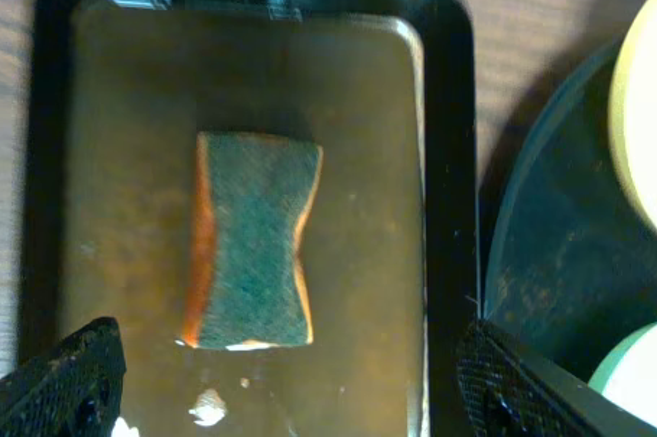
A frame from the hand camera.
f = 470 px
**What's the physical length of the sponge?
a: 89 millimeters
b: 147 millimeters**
a

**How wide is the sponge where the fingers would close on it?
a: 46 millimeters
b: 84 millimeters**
a

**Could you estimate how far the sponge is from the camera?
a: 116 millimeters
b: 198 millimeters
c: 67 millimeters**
b

